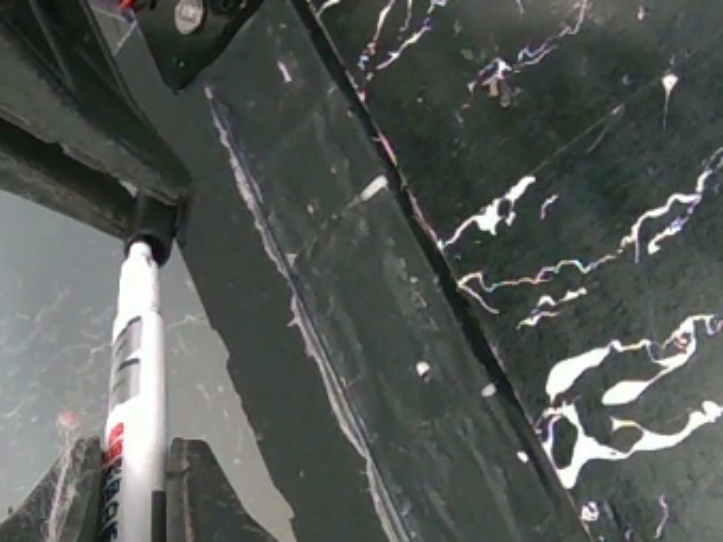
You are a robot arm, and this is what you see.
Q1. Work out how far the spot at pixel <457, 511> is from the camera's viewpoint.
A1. 360 millimeters

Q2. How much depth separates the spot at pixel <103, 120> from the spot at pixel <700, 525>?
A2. 102 millimeters

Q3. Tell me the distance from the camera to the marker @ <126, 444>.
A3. 136 millimeters

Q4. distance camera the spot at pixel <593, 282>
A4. 331 millimeters

